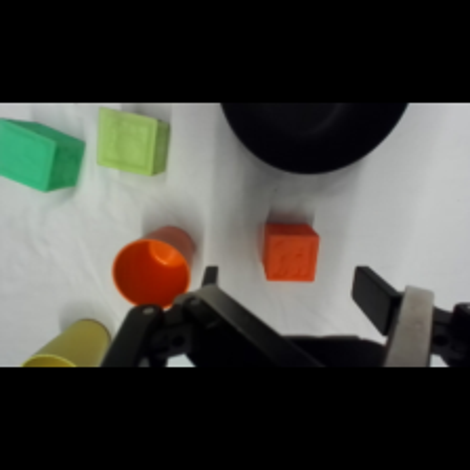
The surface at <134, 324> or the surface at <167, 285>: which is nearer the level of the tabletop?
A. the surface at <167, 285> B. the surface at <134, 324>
A. the surface at <167, 285>
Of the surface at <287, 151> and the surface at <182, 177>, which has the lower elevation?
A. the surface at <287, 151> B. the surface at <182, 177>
B. the surface at <182, 177>
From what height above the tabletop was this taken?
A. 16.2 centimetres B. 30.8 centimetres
B. 30.8 centimetres
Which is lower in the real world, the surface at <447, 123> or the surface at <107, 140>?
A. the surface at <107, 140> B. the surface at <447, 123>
B. the surface at <447, 123>
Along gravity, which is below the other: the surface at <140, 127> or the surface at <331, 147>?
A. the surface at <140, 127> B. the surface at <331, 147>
B. the surface at <331, 147>
